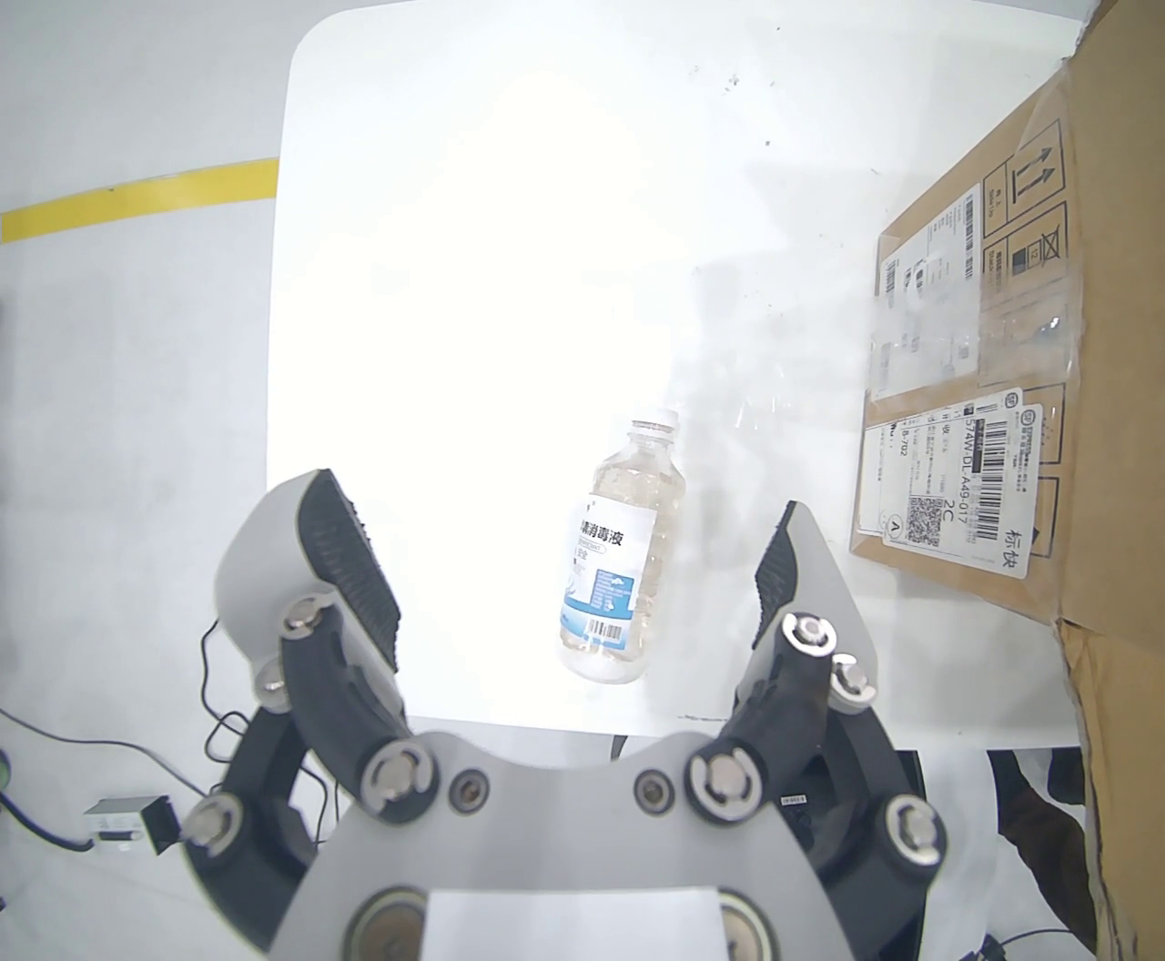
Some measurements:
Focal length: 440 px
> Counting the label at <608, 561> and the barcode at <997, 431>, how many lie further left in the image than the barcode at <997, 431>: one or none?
One
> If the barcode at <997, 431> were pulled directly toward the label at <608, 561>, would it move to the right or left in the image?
Left
